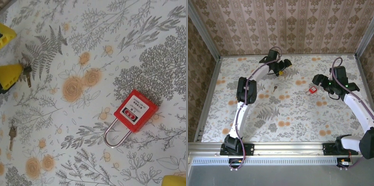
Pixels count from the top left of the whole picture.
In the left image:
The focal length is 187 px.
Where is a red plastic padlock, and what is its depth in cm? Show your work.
Position in the image: (135, 112)
Edges: (115, 111), (138, 130)
Size in the image = √((138 − 115)² + (130 − 111)²) = 30 px
Physical size ≈ 3.9 cm
Depth = focal length × physical size ÷ size in the image = 187 × 3.9 ÷ 30 = 24.3 cm
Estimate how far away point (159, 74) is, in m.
0.251
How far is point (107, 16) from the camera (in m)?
0.303
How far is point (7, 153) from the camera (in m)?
0.412
